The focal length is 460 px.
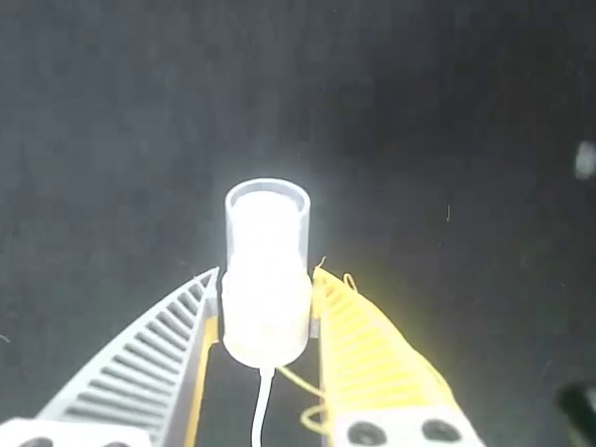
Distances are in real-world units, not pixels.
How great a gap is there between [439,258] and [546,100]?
0.072 metres

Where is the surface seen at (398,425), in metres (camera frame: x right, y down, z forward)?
(0.016, 0.033, 0.077)

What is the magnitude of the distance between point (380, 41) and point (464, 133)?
0.047 metres

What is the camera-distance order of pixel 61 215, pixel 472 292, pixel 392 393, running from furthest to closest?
pixel 472 292 > pixel 61 215 > pixel 392 393

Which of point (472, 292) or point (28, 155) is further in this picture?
point (472, 292)

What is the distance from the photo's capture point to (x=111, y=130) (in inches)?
6.51

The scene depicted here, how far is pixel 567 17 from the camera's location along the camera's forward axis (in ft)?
0.512

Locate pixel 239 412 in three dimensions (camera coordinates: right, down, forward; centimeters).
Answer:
(-3.0, 9.5, 23.3)

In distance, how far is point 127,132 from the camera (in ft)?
0.545

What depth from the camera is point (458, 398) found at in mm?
236

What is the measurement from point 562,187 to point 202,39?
148mm

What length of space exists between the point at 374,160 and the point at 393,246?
0.039 metres

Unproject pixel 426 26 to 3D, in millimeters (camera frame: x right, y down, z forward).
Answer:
(43, -66, 155)

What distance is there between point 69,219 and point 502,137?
0.170 m

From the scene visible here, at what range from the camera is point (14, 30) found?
14.9cm

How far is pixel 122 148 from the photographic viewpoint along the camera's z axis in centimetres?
16.8

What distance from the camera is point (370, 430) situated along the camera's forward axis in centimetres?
7.7

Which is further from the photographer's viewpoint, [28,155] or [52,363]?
[52,363]

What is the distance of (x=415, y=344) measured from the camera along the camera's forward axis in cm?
21.9

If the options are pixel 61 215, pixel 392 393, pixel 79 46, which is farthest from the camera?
pixel 61 215

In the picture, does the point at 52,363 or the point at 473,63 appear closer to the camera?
the point at 473,63

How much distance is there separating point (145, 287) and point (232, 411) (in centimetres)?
8.3

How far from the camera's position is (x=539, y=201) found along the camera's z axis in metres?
0.187
